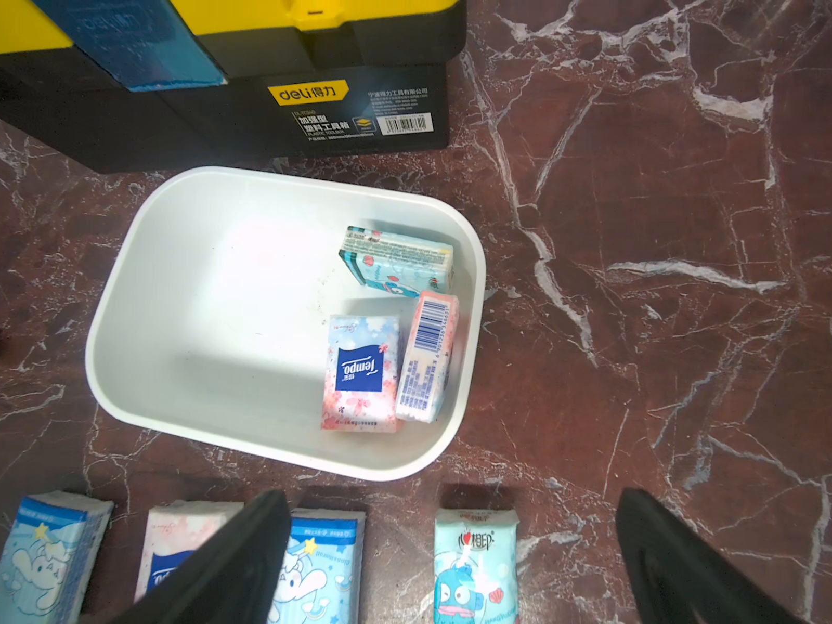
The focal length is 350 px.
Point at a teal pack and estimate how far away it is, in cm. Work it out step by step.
Pixel: (475, 536)
Edge pixels: (434, 566), (515, 566)
Span in pixels = 515 - 434 = 81 px
Actual span ≈ 4.9 cm
Distance = focal length · actual span / span in pixels = 350 · 4.9 / 81 = 21.2 cm
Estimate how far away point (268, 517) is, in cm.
8.7
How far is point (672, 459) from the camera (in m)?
0.247
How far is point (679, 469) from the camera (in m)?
0.245
